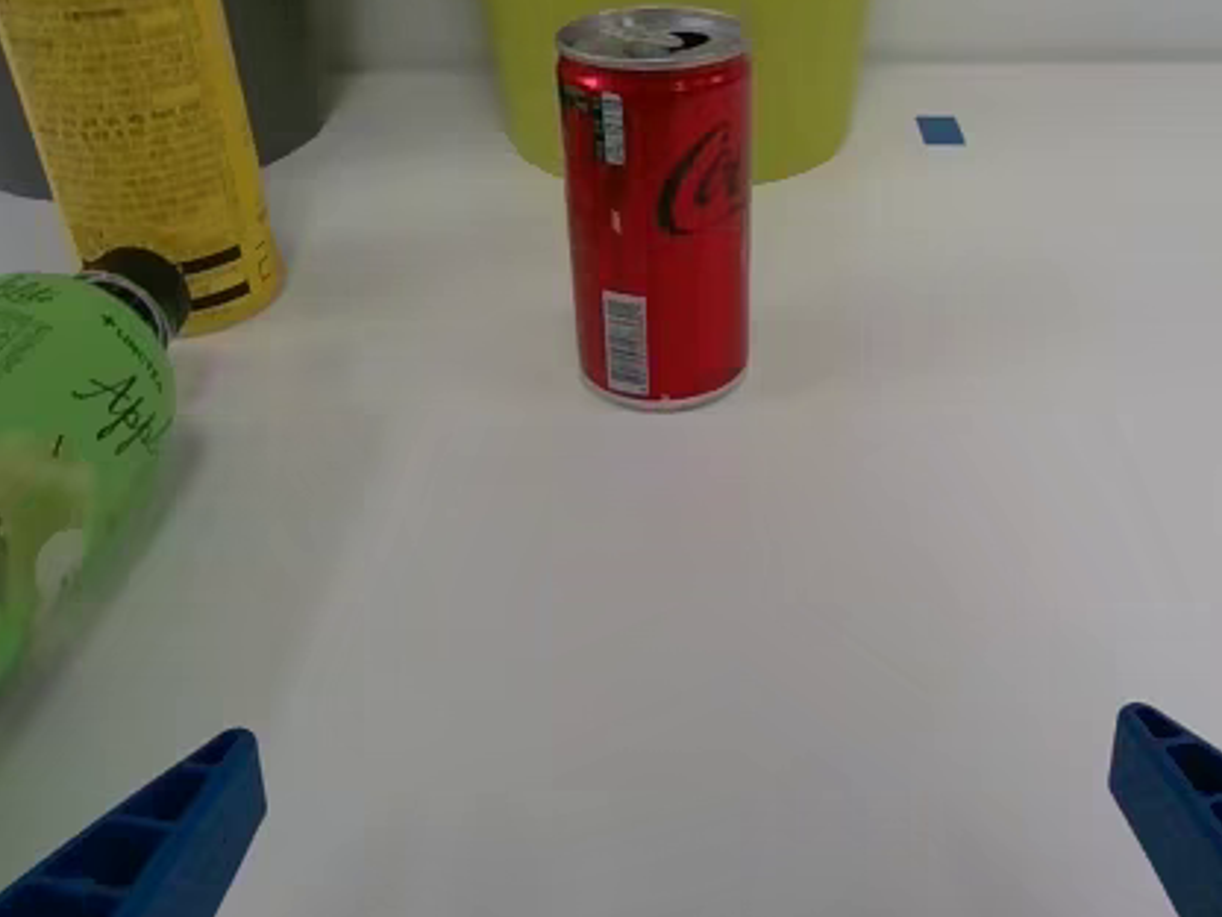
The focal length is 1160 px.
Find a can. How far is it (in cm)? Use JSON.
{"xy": [659, 204], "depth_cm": 30.1}
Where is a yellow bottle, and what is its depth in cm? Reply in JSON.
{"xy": [121, 4], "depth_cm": 32.6}
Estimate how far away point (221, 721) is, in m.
0.25
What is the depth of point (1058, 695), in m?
0.25
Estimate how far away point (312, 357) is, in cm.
37.4
